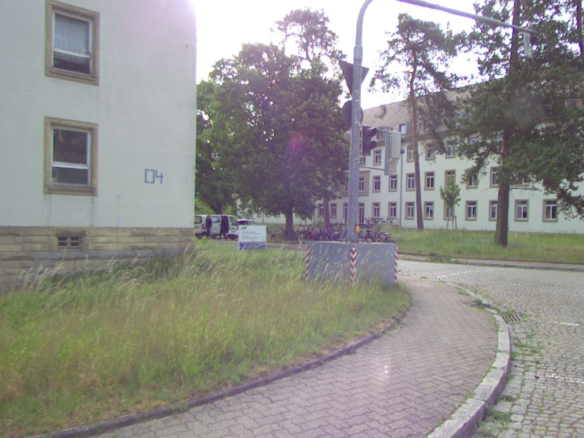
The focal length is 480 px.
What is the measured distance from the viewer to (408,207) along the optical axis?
200 feet

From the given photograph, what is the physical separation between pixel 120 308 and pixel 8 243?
10.5 metres

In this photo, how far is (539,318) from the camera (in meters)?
8.41

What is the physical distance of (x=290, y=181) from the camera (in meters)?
32.3

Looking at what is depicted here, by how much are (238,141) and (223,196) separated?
22.4 metres

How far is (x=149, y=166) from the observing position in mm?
17034

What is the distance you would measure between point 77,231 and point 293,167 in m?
18.3

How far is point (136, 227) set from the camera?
1675cm

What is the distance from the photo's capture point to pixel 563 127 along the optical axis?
23.9 meters

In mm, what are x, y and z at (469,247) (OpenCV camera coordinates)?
(8321, 1282, 22085)

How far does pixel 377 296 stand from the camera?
25.9 feet

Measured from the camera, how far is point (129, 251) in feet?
54.3

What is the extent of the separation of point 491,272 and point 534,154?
708 centimetres

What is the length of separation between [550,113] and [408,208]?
38548mm

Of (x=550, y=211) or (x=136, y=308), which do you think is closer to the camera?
(x=136, y=308)

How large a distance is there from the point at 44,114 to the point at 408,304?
41.1ft

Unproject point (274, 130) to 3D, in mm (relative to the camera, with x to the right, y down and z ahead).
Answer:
(-1046, -5283, 30305)

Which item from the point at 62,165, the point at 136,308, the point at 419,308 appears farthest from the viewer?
the point at 62,165

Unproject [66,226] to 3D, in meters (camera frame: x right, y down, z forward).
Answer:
(-7.03, 0.22, 15.48)

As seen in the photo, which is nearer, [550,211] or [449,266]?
[449,266]

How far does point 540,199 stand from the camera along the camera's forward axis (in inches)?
1847

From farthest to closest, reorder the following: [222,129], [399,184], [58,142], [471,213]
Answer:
[399,184] → [471,213] → [222,129] → [58,142]

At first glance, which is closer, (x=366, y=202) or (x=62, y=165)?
(x=62, y=165)
